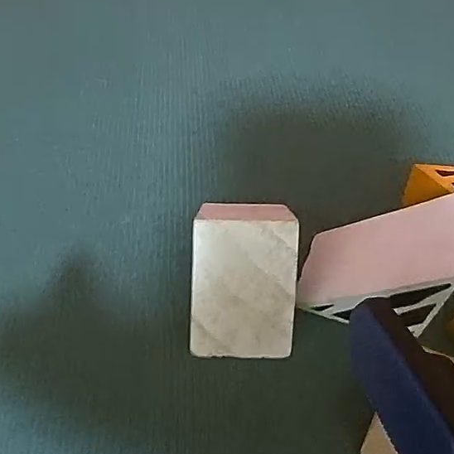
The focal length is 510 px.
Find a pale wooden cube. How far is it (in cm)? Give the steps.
Location: (245, 245)
Edges: (192, 279), (296, 282)
Size in pixels = √((296 − 192)² + (282 − 279)²) = 104 px
Real size ≈ 2.9 cm
Distance = focal length × real size ÷ size in pixels = 510 × 2.9 ÷ 104 = 14.2 cm
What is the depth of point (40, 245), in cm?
17.9
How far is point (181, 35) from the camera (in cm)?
26.5
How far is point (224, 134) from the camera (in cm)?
20.9
